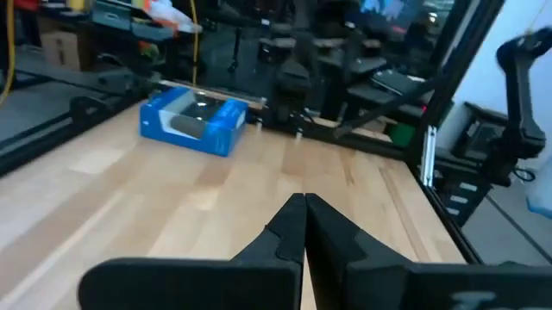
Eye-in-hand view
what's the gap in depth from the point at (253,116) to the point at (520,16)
65.6 inches
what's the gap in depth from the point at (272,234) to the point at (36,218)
10.7 inches
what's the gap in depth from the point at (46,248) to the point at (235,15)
114.9 inches
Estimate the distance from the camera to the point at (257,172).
21.7 inches
